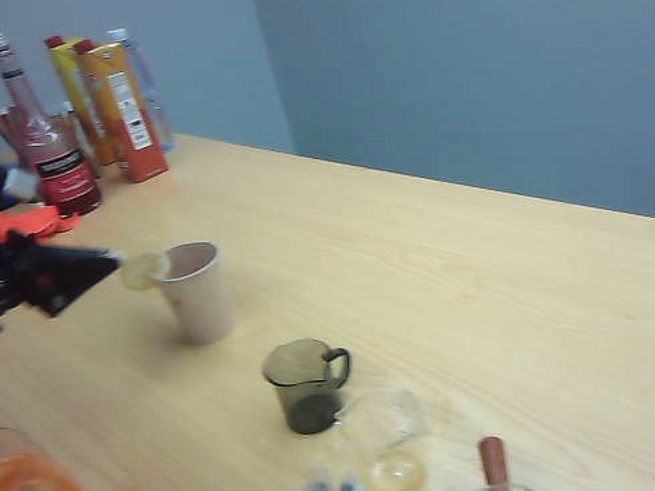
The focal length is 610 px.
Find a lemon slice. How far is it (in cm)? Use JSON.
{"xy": [139, 268], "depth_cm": 60.9}
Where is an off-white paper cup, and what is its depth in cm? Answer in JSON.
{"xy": [193, 286], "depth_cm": 60.3}
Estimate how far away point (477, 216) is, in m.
0.797
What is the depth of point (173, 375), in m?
0.619
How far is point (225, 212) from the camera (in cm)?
93.2
